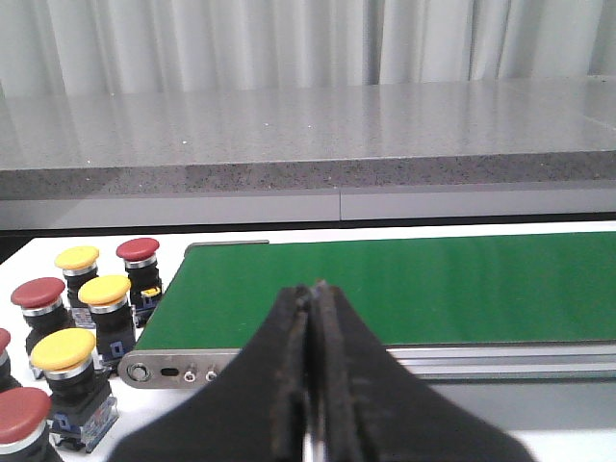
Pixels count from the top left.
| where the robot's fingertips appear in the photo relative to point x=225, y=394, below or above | Above |
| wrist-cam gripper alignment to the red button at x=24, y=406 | 15.5 cm left, then 12.2 cm down |
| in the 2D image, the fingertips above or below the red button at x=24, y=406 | Above |
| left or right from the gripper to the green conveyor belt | Right |
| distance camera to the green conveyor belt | 36.0 cm |
